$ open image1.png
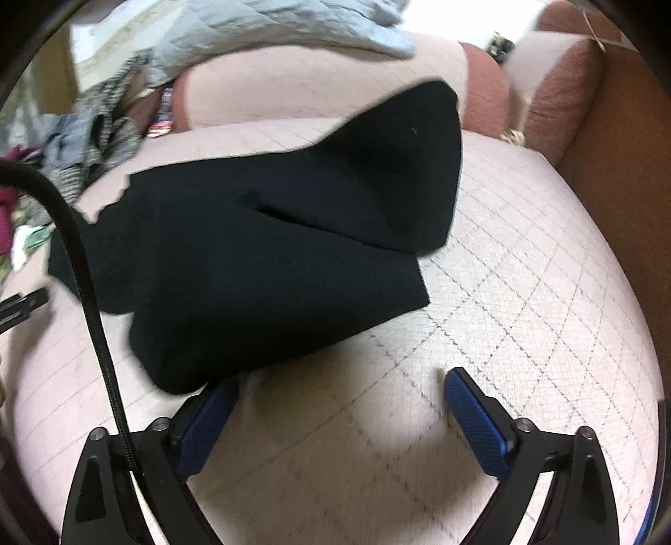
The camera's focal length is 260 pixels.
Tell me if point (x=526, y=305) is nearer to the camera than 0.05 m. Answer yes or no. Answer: No
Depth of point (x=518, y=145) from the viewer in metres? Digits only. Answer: 0.31
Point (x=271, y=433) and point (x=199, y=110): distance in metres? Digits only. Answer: 0.67
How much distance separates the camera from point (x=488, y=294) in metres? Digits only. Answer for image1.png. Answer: 0.14
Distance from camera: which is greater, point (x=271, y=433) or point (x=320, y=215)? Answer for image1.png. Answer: point (x=320, y=215)
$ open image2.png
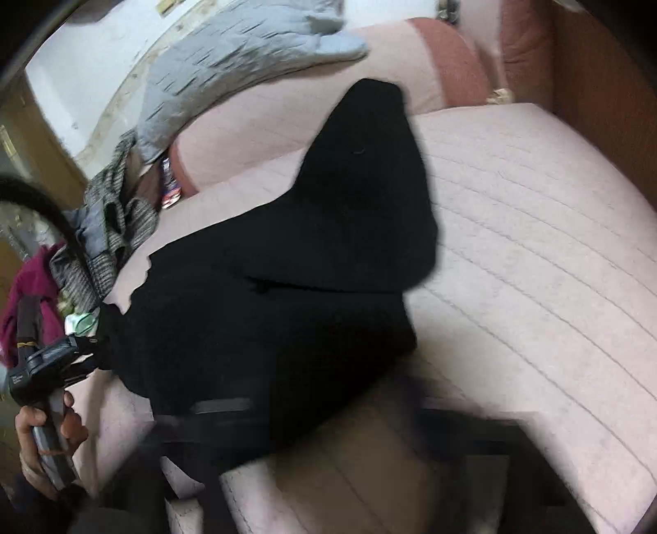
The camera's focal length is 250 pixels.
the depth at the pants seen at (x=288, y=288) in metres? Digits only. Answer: 0.16
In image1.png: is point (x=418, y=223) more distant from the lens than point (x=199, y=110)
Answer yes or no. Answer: No
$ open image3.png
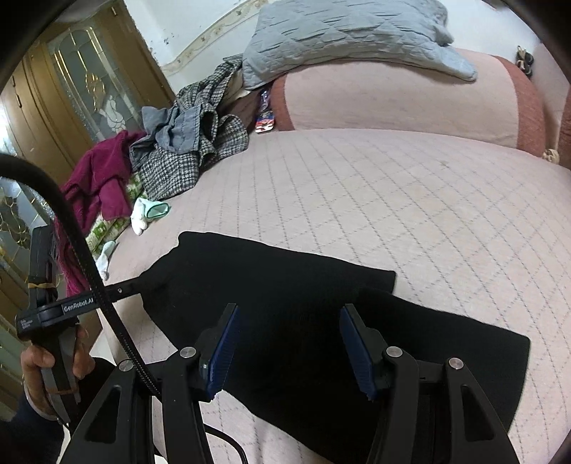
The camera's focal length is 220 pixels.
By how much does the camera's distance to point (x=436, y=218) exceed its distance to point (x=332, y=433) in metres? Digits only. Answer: 0.10
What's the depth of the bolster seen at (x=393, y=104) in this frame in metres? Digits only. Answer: 0.38
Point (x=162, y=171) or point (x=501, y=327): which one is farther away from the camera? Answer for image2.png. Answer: point (x=162, y=171)
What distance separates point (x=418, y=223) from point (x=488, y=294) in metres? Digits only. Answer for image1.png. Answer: 0.06
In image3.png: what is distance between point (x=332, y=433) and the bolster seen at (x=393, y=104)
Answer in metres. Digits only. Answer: 0.59
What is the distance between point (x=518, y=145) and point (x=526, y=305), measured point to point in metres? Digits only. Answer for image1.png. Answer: 0.38
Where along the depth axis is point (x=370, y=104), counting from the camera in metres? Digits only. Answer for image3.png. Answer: 0.42
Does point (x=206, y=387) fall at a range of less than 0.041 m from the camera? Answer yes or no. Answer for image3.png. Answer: No
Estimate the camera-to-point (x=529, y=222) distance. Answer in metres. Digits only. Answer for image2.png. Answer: 0.13
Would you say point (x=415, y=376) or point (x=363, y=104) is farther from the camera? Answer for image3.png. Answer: point (x=363, y=104)
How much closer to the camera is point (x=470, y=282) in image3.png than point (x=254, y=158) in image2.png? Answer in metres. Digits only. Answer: 0.33
